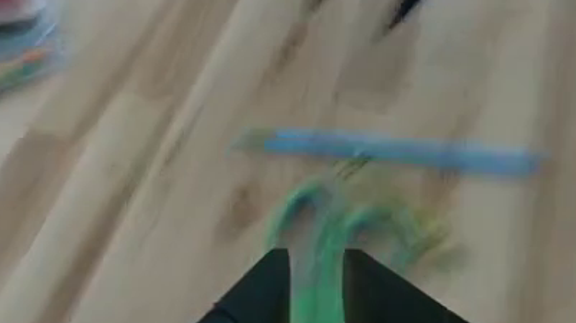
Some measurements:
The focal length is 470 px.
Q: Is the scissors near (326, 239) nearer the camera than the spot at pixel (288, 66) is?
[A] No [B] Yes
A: B
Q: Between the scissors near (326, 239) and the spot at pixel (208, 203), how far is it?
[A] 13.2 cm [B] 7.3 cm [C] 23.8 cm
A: B
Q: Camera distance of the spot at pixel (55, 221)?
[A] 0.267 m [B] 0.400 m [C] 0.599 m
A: A
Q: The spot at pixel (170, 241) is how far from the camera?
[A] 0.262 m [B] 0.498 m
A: A
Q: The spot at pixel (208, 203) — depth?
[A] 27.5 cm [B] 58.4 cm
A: A
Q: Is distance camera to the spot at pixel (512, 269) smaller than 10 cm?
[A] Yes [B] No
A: B
